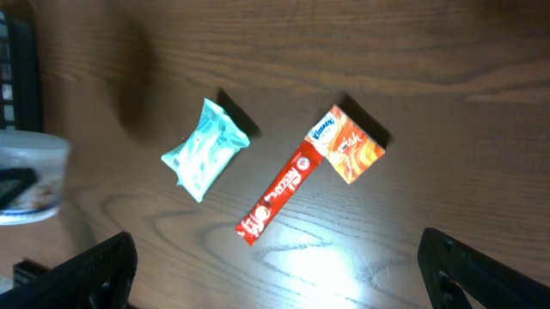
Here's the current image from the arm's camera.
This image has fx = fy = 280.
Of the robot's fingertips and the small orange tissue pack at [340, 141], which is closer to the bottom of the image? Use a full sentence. The robot's fingertips are nearer the bottom of the image than the small orange tissue pack at [340, 141].
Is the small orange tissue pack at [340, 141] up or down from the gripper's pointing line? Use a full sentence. For pointing at the small orange tissue pack at [340, 141], the required vertical shift in the end effector's frame is down.
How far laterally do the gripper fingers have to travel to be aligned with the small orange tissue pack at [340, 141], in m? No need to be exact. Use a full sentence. The left/right displacement of the small orange tissue pack at [340, 141] relative to the tool tip is 0.07 m right.
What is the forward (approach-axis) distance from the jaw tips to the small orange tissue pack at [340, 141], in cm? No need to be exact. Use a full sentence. Counting only the direction the gripper points, the small orange tissue pack at [340, 141] is ahead of the jaw tips by 20 cm.
